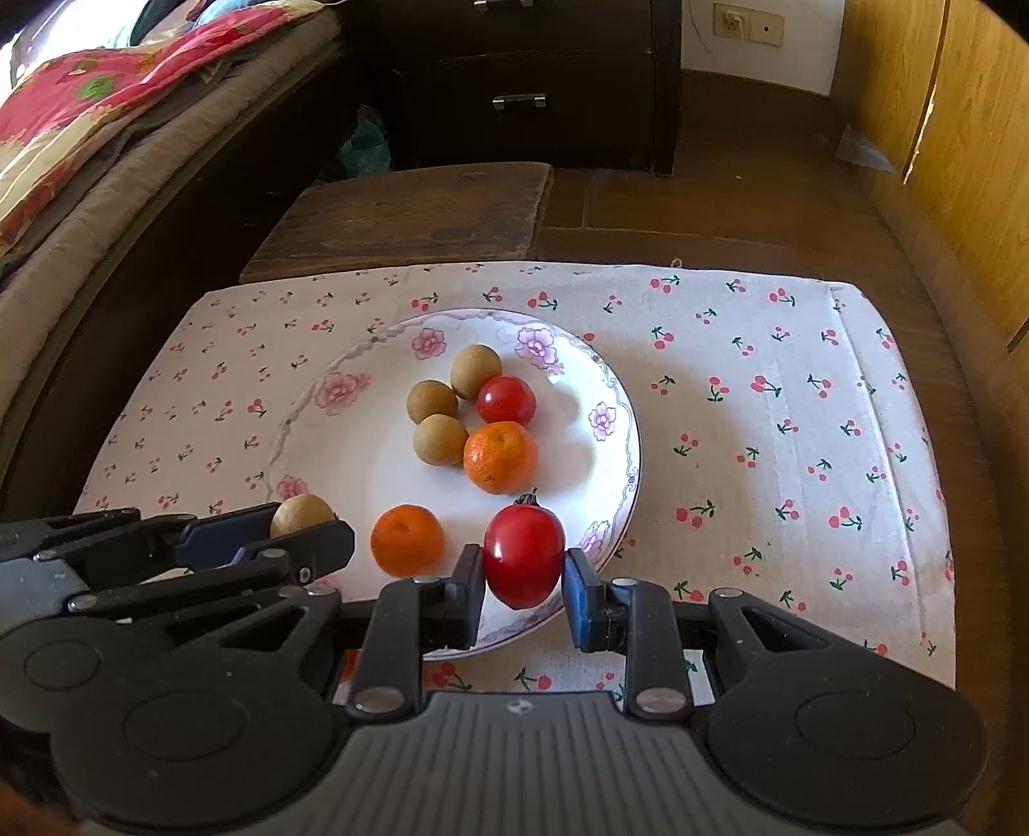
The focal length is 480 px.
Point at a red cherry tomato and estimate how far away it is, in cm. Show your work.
Pixel: (523, 550)
Edge pixels: (492, 519), (554, 588)
Size in pixels = √((554 - 492)² + (588 - 519)²) = 93 px
Actual size ≈ 2.8 cm
Depth = focal length · actual size / size in pixels = 480 · 2.8 / 93 = 14.5 cm
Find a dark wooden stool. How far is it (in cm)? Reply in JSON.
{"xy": [448, 213], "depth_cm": 36.6}
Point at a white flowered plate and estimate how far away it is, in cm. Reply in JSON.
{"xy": [341, 448], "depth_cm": 24.9}
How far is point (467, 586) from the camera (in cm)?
10.9
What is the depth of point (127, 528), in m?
0.120
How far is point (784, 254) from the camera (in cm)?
65.2
